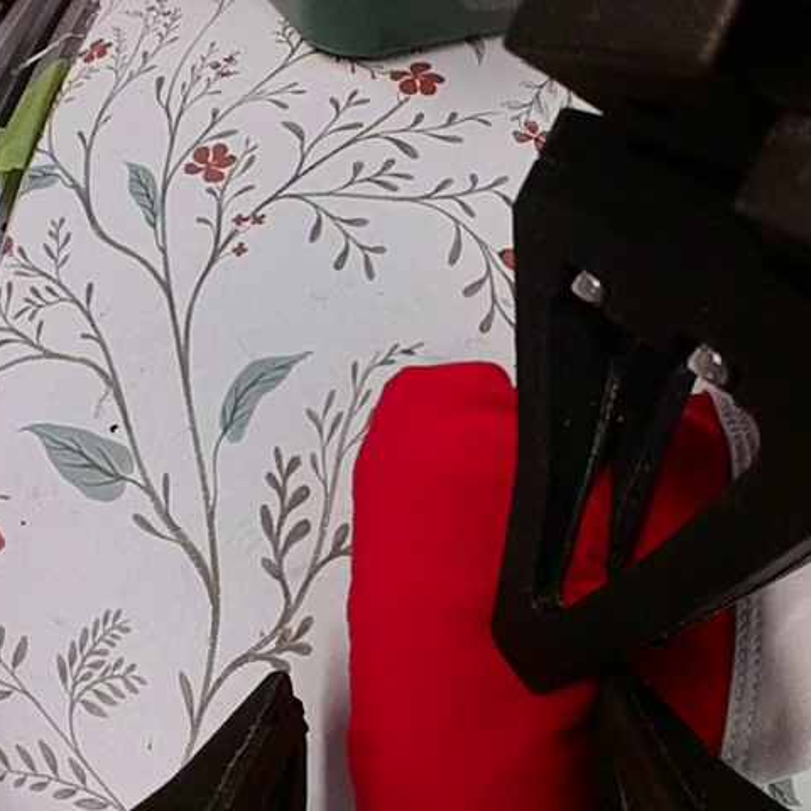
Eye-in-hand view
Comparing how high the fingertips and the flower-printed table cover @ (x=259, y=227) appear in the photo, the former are lower.
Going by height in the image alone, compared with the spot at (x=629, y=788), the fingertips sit higher.
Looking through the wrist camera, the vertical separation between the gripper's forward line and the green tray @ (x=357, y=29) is 5.1 inches up.
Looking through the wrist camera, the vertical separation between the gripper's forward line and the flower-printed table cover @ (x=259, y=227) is 2.7 inches up.
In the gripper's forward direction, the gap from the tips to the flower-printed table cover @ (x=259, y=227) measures 3.6 inches.
